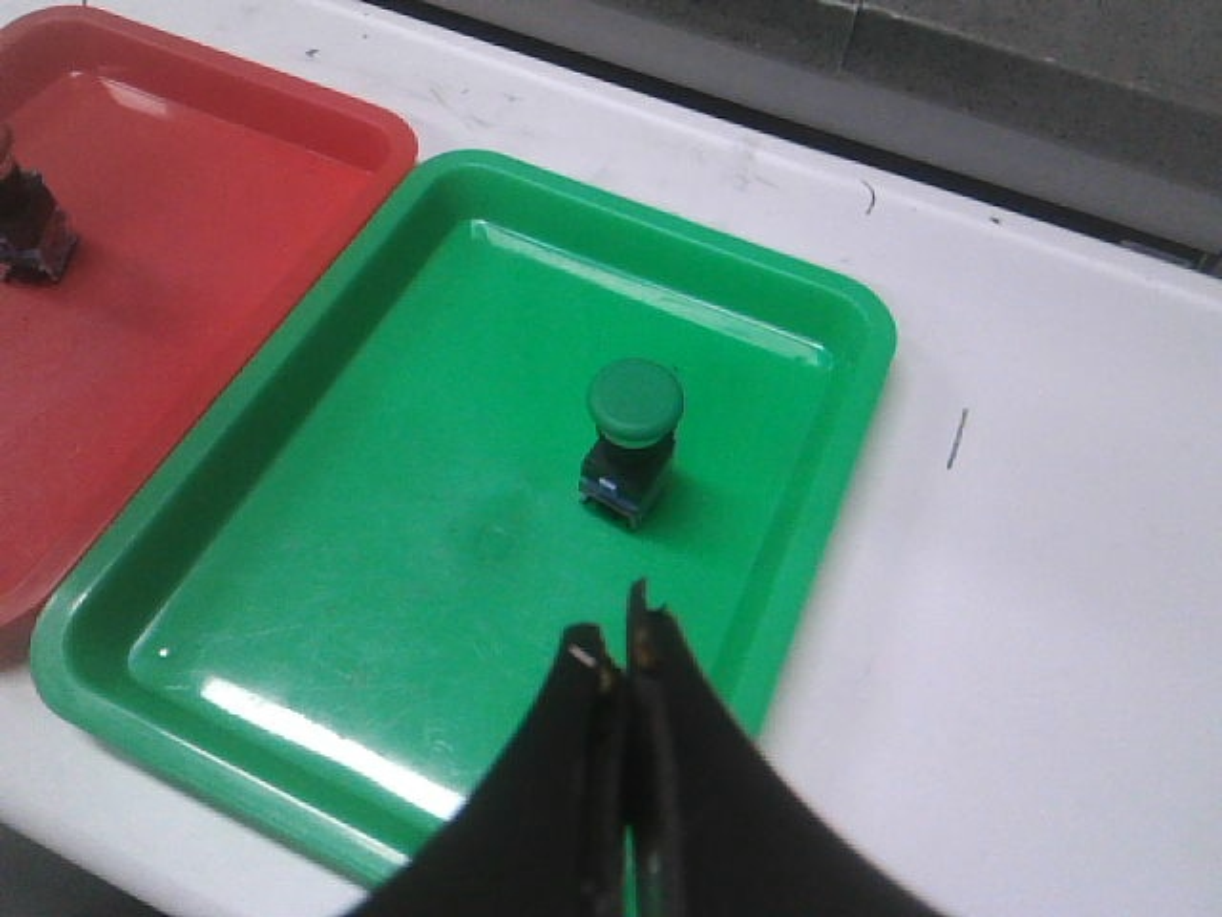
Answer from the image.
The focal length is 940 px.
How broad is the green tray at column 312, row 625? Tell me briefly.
10.1 inches or so.
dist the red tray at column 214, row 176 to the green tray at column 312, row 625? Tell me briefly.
About 10.7 inches apart.
